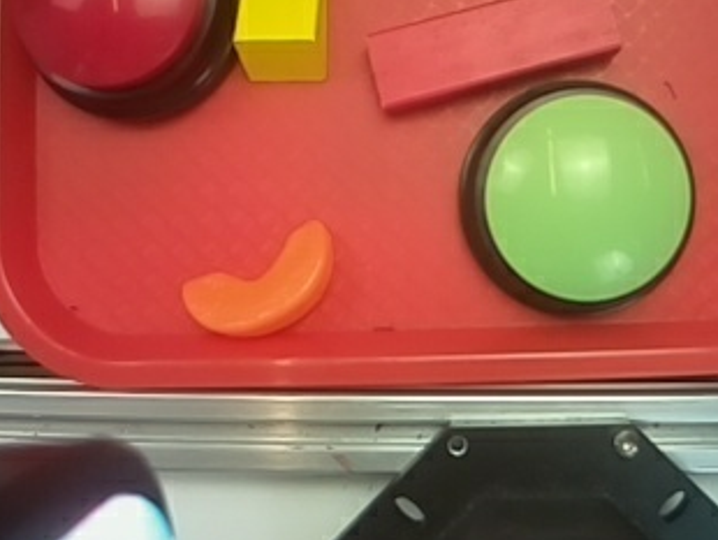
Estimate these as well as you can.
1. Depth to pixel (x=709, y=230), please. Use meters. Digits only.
0.283
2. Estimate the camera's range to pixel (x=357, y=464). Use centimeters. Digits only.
30.0
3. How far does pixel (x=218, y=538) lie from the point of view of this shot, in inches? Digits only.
12.2
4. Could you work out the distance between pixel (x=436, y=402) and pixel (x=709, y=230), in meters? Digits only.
0.126
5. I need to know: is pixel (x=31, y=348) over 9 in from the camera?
Yes.
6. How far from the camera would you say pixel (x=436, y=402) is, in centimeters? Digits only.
29.5
